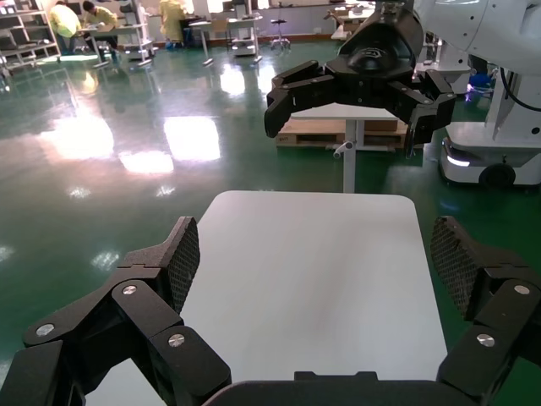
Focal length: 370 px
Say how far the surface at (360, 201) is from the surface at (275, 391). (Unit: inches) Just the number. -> 38.9
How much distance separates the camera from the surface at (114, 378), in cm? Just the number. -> 58.1
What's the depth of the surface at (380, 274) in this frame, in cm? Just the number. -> 78.2
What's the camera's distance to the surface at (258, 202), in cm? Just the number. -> 100.9
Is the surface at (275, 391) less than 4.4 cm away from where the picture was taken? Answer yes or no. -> No
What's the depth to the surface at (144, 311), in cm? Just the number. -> 9.9
